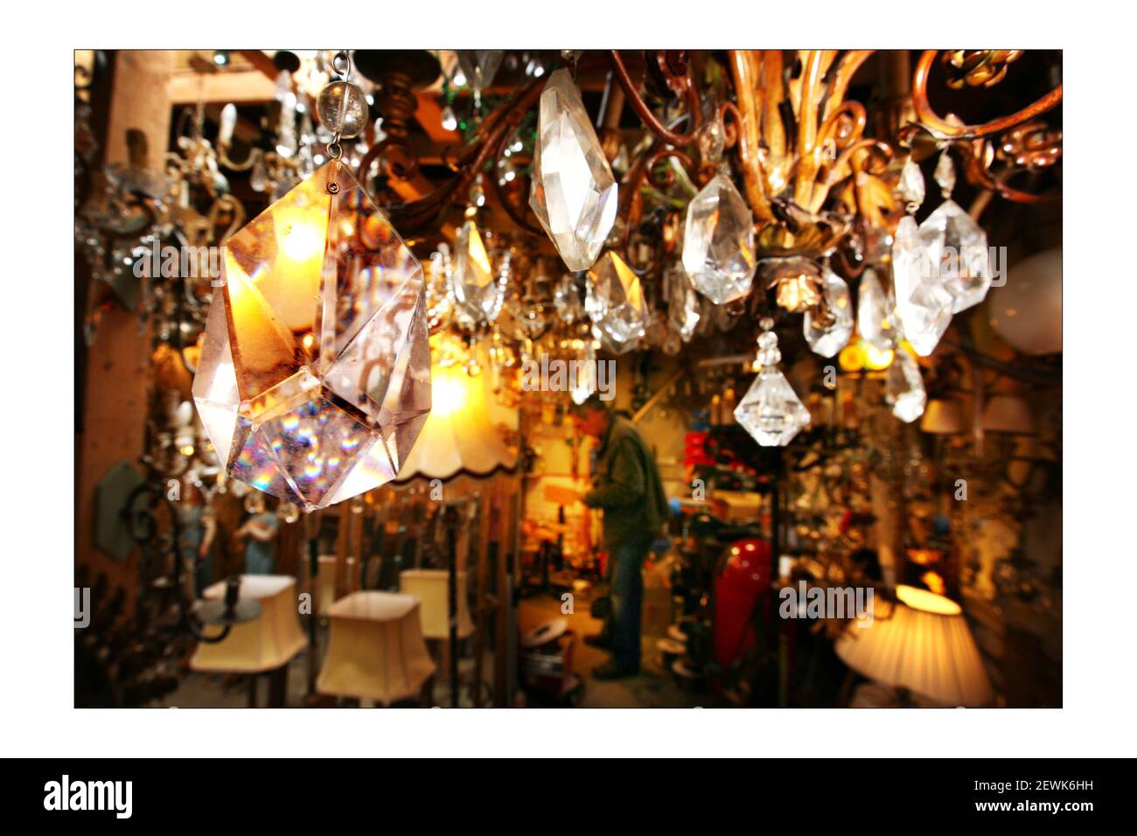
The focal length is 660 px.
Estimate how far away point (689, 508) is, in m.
4.096
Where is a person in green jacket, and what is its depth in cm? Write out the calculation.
Location: (622, 525)
Edges: (603, 400), (629, 676)
Size in pixels = sqrt((629 - 603)**2 + (676 - 400)**2) = 277 px
True size ~ 172.0 cm
Distance = focal length * true size / size in pixels = 660 * 172.0 / 277 = 409.8 cm
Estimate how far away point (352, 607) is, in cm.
425.3
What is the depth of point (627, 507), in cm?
409.0
